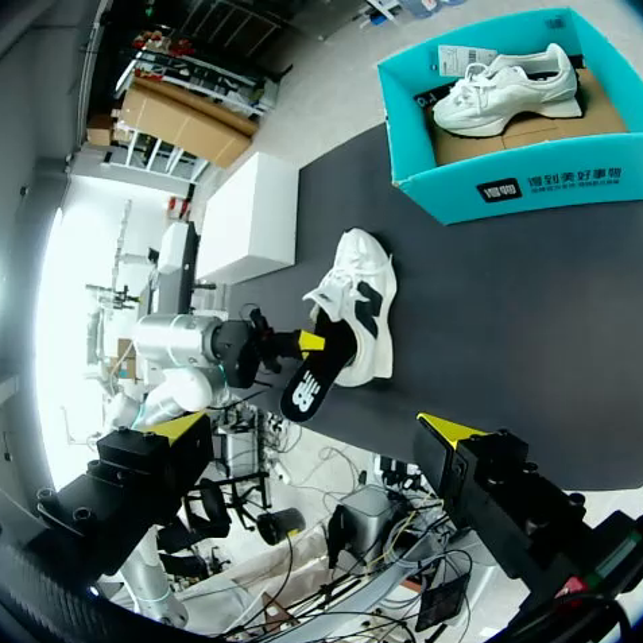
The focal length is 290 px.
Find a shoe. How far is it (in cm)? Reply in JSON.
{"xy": [356, 293], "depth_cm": 46.4}
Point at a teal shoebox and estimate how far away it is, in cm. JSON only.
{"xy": [515, 171], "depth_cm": 23.6}
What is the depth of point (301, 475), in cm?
178.2
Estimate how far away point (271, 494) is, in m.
2.025
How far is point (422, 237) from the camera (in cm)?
46.1
